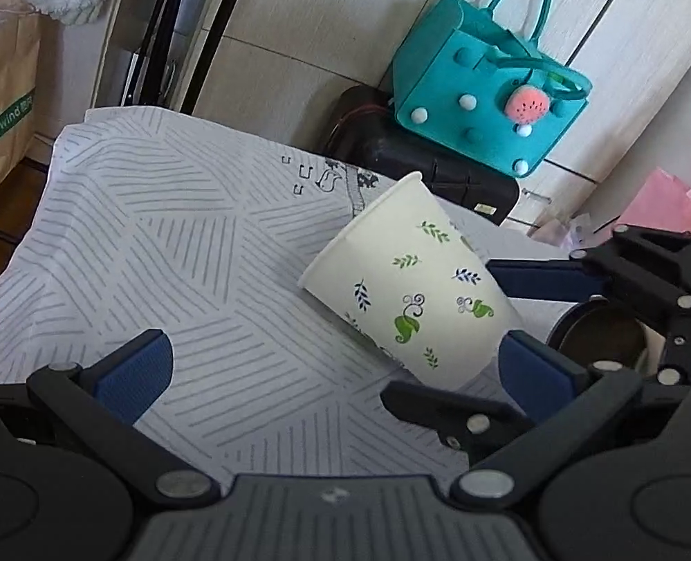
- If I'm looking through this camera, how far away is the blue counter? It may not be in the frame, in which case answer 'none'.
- none
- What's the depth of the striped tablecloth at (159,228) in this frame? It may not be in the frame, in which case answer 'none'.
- About 213 mm.
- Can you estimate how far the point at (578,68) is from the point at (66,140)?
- About 1021 mm.
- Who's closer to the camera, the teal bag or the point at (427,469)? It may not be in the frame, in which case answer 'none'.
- The point at (427,469).
